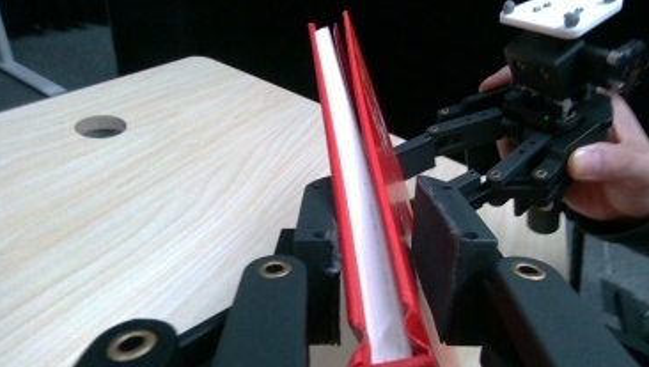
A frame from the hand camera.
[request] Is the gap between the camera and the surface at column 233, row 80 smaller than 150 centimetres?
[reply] Yes
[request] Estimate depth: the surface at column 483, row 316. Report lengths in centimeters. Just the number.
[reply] 7.4
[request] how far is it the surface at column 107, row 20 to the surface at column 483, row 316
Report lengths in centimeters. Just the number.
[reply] 290.6
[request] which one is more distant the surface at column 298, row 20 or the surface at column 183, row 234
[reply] surface at column 298, row 20
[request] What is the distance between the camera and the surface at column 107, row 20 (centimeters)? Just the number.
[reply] 242.3
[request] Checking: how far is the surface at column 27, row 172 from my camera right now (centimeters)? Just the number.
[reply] 36.0
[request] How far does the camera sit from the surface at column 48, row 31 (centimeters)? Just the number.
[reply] 219.2
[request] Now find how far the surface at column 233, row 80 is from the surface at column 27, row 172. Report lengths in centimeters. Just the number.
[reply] 30.2
